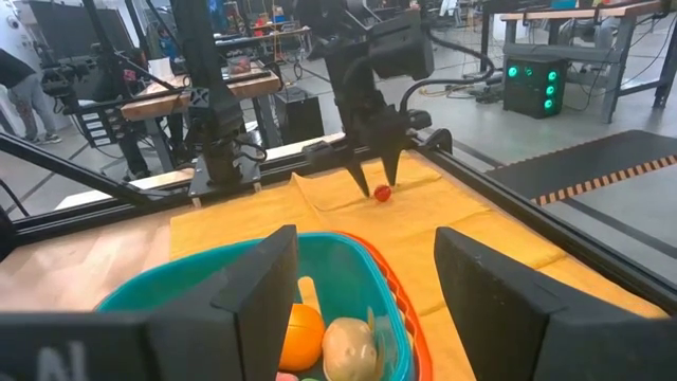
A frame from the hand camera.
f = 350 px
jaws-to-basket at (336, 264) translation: Left by 1.1 cm, down by 10.9 cm, forward by 15.8 cm.
